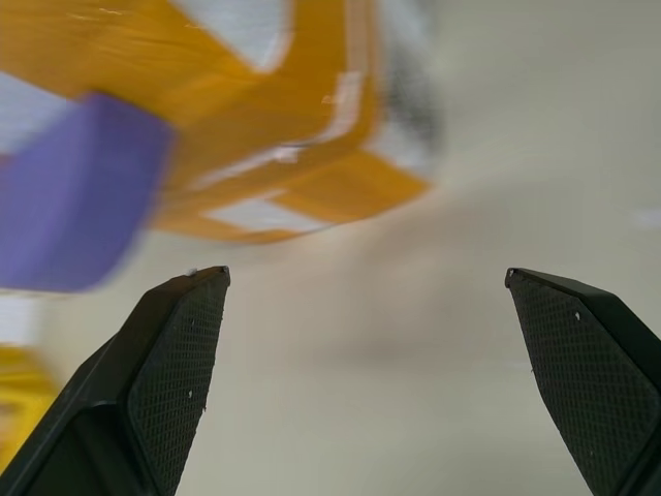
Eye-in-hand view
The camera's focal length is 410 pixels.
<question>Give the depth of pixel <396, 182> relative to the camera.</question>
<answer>around 20.4 cm</answer>
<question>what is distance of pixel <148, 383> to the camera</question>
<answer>around 6.2 cm</answer>
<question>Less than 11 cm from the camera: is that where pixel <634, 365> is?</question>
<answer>yes</answer>
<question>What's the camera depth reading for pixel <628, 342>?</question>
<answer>around 6.5 cm</answer>
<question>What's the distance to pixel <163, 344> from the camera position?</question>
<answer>around 6.6 cm</answer>
